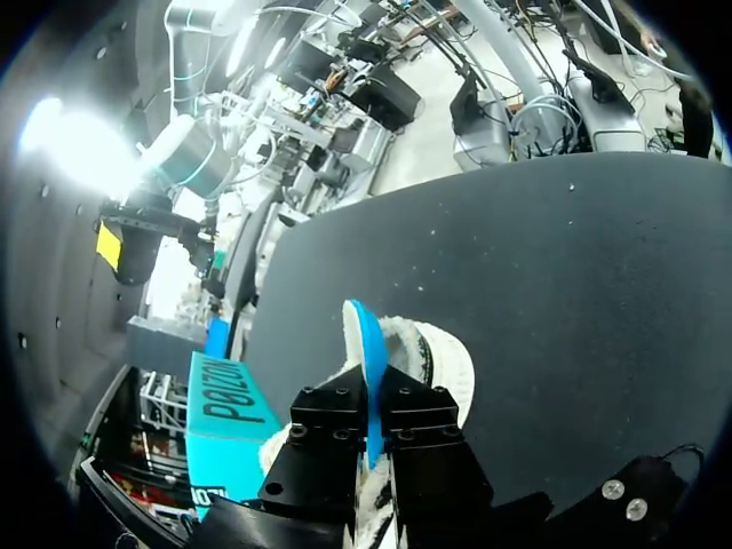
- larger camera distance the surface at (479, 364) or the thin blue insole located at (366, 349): surface at (479, 364)
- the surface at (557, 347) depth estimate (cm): 10.5
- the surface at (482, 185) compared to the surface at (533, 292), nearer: surface at (533, 292)
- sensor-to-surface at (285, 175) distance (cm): 315.9
